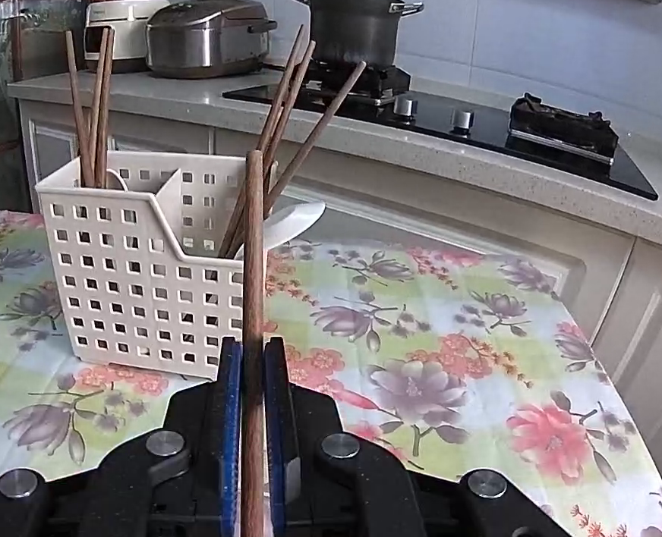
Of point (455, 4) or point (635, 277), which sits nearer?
point (635, 277)

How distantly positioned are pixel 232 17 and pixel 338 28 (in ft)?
1.130

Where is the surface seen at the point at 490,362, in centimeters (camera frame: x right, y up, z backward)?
(14.3, -8.4, -39.6)

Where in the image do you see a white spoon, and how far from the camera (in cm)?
[294, 218], 28.8 cm

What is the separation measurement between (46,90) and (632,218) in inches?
50.65

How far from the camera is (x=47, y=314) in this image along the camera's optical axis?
0.366m

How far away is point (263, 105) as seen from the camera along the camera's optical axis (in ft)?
2.603

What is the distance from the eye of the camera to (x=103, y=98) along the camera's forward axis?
1.014 feet

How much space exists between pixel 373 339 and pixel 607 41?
1.028 m

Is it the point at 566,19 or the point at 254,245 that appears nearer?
the point at 254,245

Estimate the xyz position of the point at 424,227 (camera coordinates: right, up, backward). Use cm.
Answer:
(14.9, 6.4, -73.1)

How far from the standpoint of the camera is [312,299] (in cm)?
45.0

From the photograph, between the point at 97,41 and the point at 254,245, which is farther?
the point at 97,41

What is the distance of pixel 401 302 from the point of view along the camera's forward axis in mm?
465

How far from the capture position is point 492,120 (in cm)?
88.3

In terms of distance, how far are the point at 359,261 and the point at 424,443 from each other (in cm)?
25.5

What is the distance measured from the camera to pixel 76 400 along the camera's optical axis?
0.291 meters

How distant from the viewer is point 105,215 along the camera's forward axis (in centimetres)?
26.5
